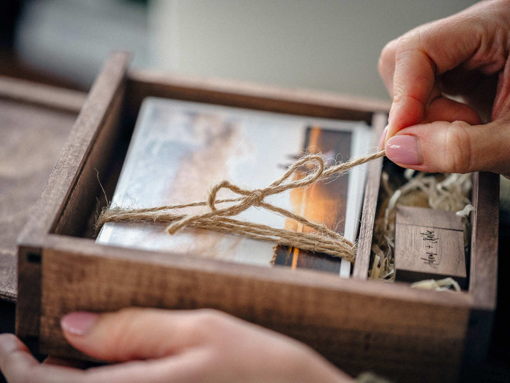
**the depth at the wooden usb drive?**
~0.288 metres

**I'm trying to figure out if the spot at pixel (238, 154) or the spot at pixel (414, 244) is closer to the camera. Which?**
the spot at pixel (414, 244)

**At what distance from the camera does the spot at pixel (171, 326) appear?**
~0.252 metres

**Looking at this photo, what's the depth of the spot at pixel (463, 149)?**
~0.280 metres

